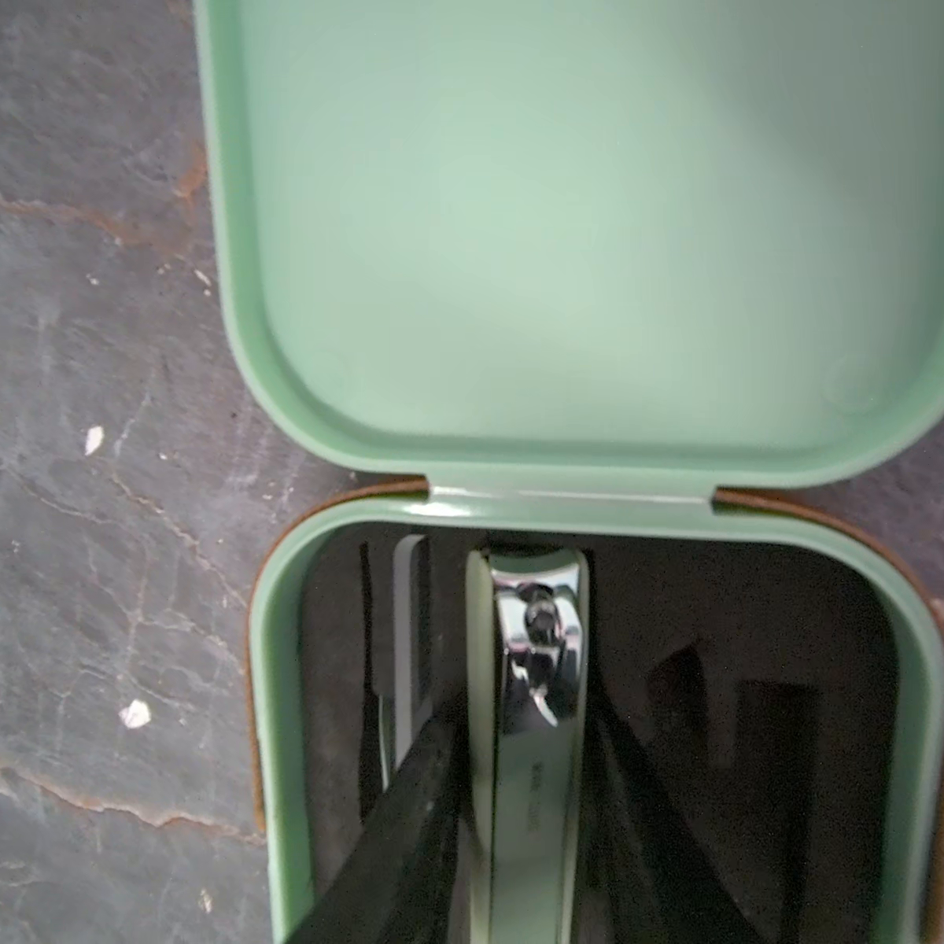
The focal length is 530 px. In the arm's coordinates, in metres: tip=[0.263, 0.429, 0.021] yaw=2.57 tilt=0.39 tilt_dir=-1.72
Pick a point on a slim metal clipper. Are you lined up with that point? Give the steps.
Slim metal clipper: at (535, 776)
Going straight down, the gripper lands at: (532, 761)
Gap right in the image: about 0.003 m
Gap up in the image: about 0.005 m (as if seen from straight overhead; perspective puts the point's pixel below the landing spot)
Image right, in the arm's axes = (cos(yaw), sin(yaw)) = (cos(2.57), sin(2.57)) = (-0.841, 0.541)
Image up, in the arm's axes = (-sin(yaw), cos(yaw)) = (-0.541, -0.841)
Move = gap right * image right + gap up * image up = 0.003 * (-0.841, 0.541) + 0.005 * (-0.541, -0.841) = (-0.005, -0.003) m
New position = tip + move = (0.263, 0.429) + (-0.005, -0.003) = (0.258, 0.426) m
Length of the move = sqrt((-0.005)^2 + (-0.003)^2) = 0.006 m
Lined up (within 0.02 m)? 0.006 < 0.02, so yes
